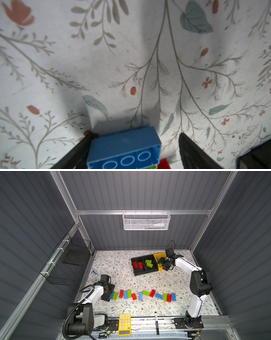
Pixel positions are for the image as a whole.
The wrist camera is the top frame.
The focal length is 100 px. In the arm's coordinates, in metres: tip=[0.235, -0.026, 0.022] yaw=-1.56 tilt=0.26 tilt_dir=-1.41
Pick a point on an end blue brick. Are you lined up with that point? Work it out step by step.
End blue brick: at (124, 146)
Spot straight below the gripper: (135, 137)
Gap right in the image: about -0.012 m
Gap up in the image: about 0.006 m (as if seen from straight overhead; perspective puts the point's pixel below the landing spot)
Image right, in the arm's axes = (cos(yaw), sin(yaw)) = (cos(-1.56), sin(-1.56)) = (0.011, -1.000)
Image up, in the arm's axes = (-sin(yaw), cos(yaw)) = (1.000, 0.011)
Move = gap right * image right + gap up * image up = -0.012 * (0.011, -1.000) + 0.006 * (1.000, 0.011) = (0.006, 0.012) m
New position = tip + move = (0.235, -0.026) + (0.006, 0.012) = (0.241, -0.014) m
Length of the move = sqrt(0.006^2 + 0.012^2) = 0.013 m
Lined up (within 0.02 m)? 0.013 < 0.02, so yes
